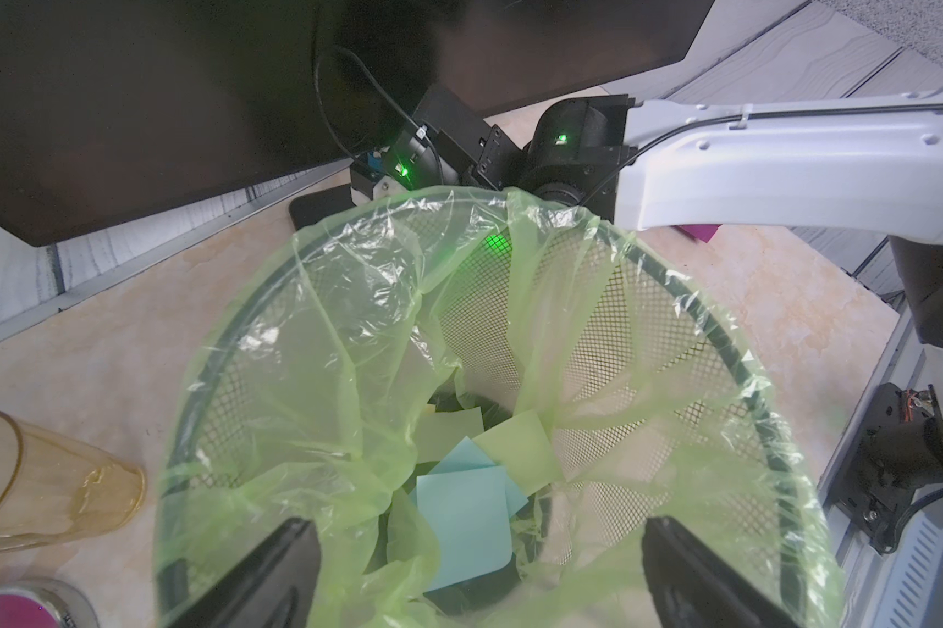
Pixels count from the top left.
Q1. fingertips to the blue sticky note seen at column 462, row 505, forward component along the gripper's pointing direction only? Tell me briefly.
A1. Still 126 millimetres.

